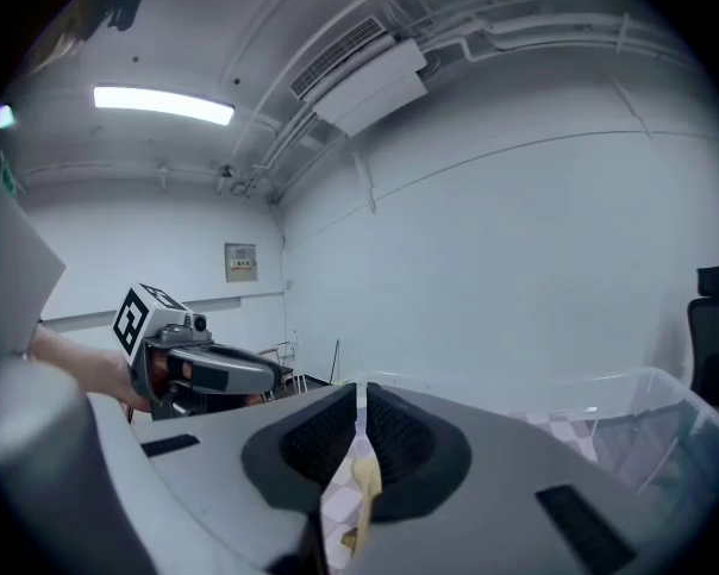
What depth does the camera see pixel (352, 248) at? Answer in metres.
1.88
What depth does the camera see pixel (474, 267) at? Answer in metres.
1.16
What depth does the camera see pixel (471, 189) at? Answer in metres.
1.12
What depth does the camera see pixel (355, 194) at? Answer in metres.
1.82
